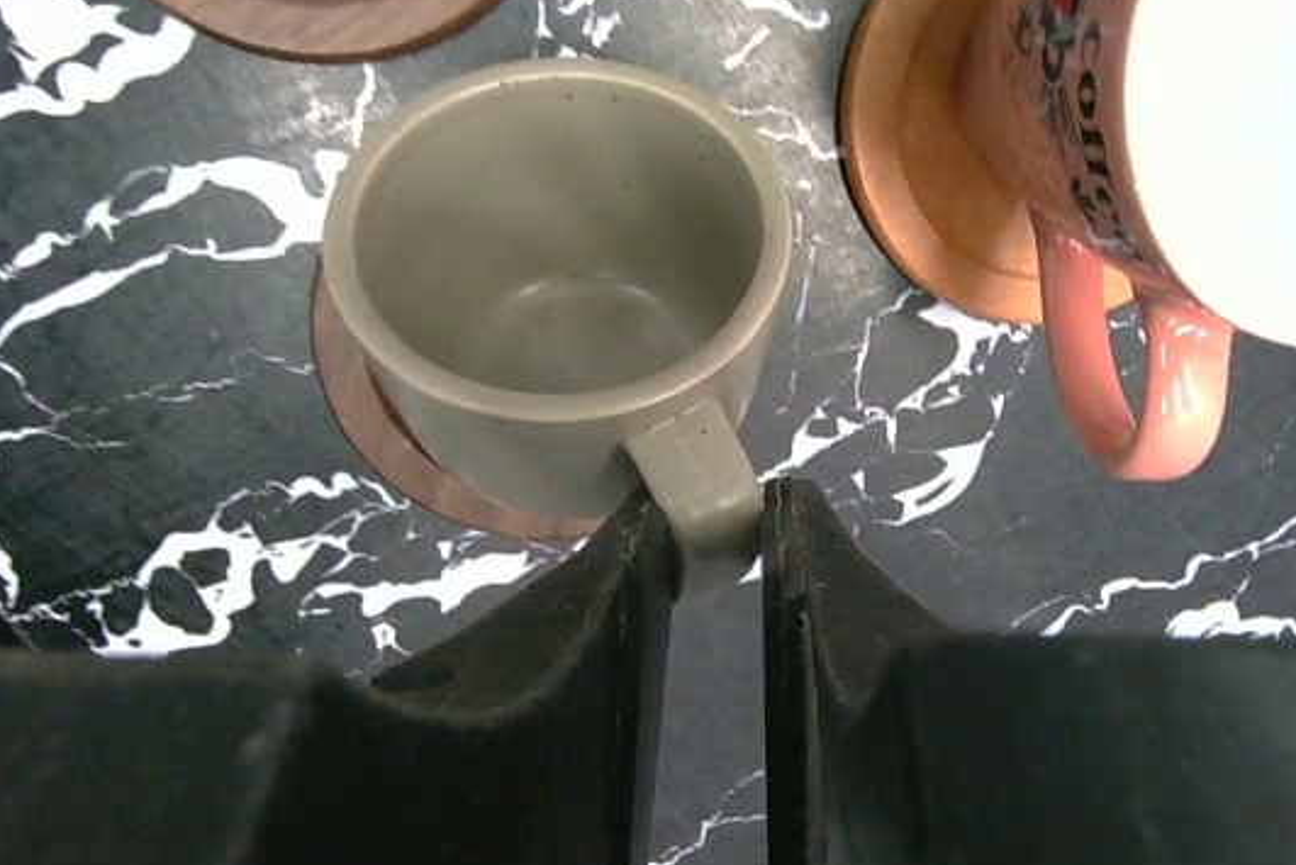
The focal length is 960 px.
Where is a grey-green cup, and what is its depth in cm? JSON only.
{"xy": [559, 240], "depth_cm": 17.8}
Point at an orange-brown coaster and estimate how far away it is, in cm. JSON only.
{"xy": [953, 230], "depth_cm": 20.1}
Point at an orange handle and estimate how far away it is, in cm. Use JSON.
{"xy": [1170, 442], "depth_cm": 14.4}
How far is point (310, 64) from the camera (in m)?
0.177
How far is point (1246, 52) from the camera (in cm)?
11.1
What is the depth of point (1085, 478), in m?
0.234
